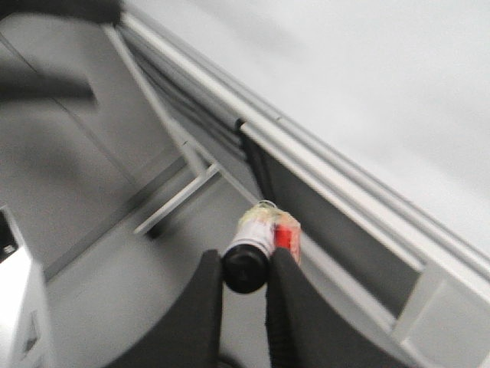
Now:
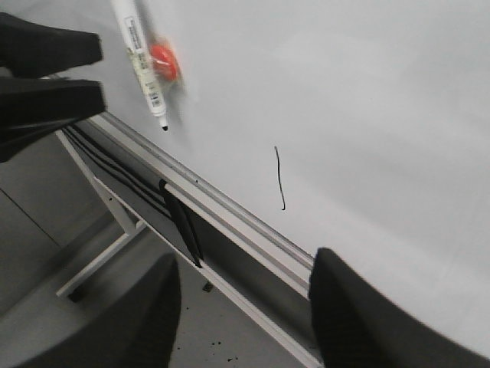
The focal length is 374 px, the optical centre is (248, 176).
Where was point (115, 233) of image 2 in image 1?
[187, 177]
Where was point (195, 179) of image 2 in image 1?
[277, 117]
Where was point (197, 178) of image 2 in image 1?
[279, 115]
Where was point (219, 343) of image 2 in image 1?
hidden
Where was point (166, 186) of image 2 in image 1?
[243, 126]
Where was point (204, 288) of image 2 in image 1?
hidden
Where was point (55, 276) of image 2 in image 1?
[135, 214]
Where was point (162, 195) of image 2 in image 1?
[239, 136]
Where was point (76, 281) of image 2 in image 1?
[153, 220]
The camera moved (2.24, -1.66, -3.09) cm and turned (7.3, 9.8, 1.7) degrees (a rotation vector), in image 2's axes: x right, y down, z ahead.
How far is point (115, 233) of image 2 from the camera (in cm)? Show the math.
In image 1: (187, 177)
Lens distortion: small
With the camera's turn undone = (187, 177) rotated by (-7.3, -9.8, -1.7) degrees = (119, 229)
Parallax in x = 119 - 115 = 4 px, too small to triangulate
Depth by eye: about 137.5 cm
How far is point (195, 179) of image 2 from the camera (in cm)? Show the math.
In image 1: (277, 117)
Lens distortion: small
With the camera's turn undone = (277, 117) rotated by (-7.3, -9.8, -1.7) degrees = (212, 165)
Parallax in x = 212 - 195 = 17 px
Pixels from centre = 212 - 248 = -36 px
Depth = (focal length * move right - pixels from centre * move ahead) / parallax = (374 * 2.24 - (-36) * (-3.09)) / 17 = (837.76 - 111.24) / 17 = 726.52 / 17 = 42.7 cm
